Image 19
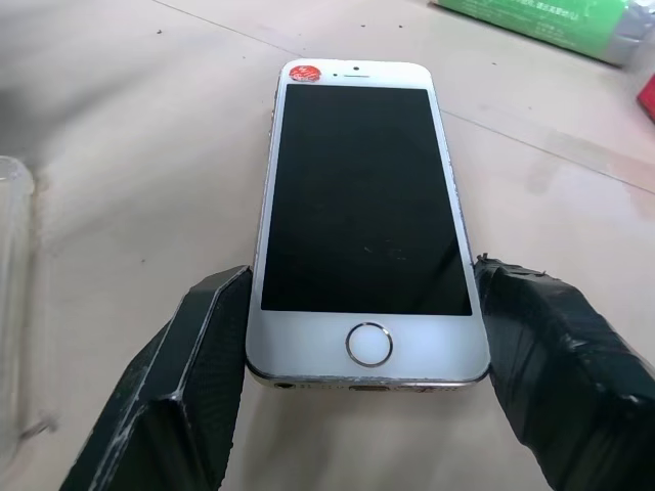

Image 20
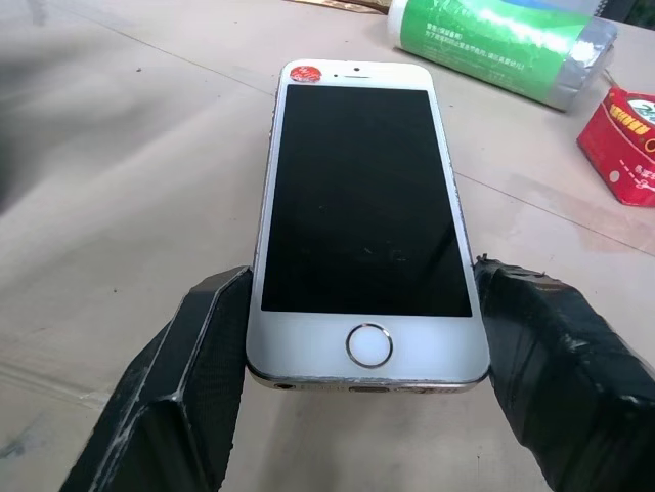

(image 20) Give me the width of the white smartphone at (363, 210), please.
Probably around 5.5cm.

